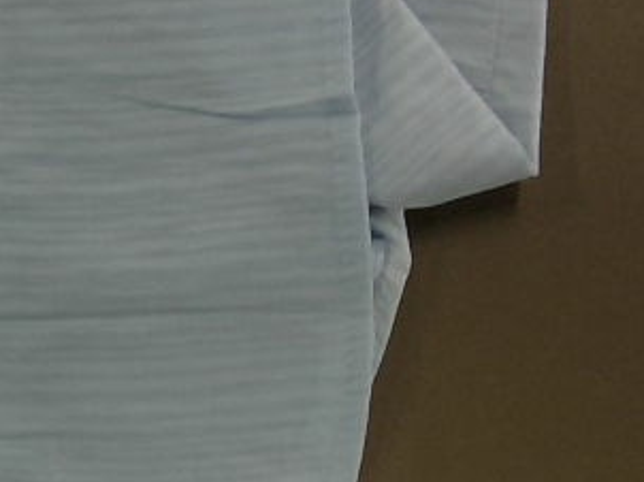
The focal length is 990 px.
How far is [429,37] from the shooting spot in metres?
0.28

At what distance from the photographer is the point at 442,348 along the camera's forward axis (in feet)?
0.91

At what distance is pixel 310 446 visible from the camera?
10.75 inches

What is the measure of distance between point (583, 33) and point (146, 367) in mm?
154

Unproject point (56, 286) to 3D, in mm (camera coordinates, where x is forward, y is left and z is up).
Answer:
(269, 74, -13)

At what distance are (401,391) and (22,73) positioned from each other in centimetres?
14.0

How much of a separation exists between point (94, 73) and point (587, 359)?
0.16 metres

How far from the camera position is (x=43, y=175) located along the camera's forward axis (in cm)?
27.2

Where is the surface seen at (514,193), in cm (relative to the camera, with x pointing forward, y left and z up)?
(28.2, -5.3, 1.3)

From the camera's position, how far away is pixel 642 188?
28.4 cm

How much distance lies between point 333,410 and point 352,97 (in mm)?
87

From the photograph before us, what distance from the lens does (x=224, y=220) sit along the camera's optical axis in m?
0.27

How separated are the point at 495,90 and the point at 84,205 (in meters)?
0.12

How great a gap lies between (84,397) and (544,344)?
0.13 meters

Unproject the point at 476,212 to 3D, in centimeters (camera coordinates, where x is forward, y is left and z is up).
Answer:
(28.1, -4.3, 0.8)

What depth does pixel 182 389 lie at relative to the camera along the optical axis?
0.27m

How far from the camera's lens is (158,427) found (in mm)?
270

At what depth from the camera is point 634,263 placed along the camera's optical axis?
0.929 ft
